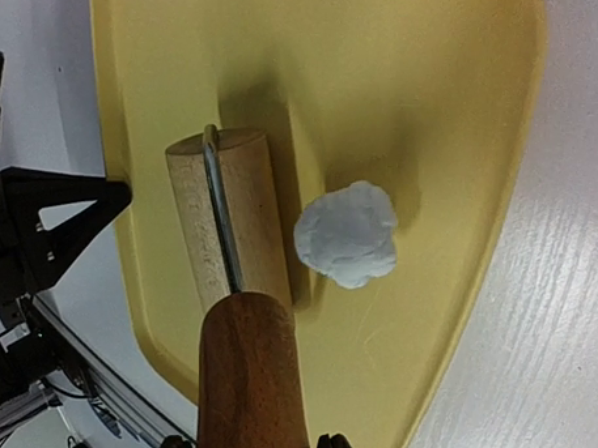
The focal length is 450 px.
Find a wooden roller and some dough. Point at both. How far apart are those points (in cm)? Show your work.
Wooden roller: at (237, 224), depth ≈ 16.7 cm
Dough: at (344, 235), depth ≈ 15.2 cm
Offset across the image ≈ 3.8 cm
Depth offset = 16.7 - 15.2 = 1.5 cm
Total distance = √(offset across the image² + depth offset²) = √(3.8² + 1.5²) = 4.1 cm
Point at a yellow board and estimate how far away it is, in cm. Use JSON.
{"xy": [377, 43], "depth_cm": 14.0}
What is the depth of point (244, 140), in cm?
16.6
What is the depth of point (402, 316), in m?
0.18
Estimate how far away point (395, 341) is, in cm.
18.5
